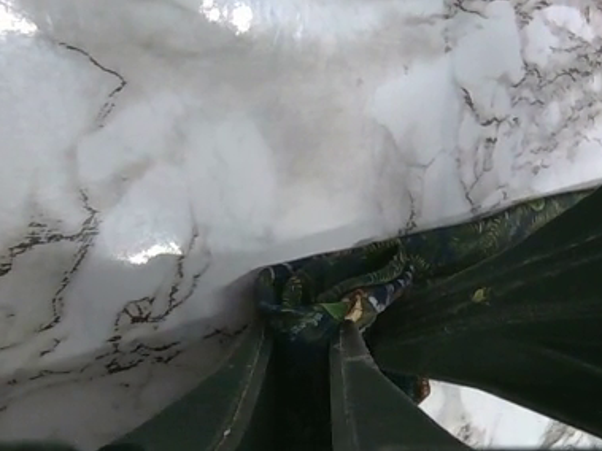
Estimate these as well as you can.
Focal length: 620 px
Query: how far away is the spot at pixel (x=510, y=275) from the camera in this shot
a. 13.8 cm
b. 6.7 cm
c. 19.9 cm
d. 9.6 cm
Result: a
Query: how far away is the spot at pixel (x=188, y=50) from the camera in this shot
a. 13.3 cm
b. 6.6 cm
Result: a
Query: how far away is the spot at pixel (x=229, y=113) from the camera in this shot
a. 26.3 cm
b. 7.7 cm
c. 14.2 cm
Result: c
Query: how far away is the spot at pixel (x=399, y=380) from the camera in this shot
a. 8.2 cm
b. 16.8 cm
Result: b
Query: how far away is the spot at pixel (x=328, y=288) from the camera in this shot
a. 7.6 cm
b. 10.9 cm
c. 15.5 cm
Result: c
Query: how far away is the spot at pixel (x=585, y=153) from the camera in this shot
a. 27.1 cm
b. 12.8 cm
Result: a
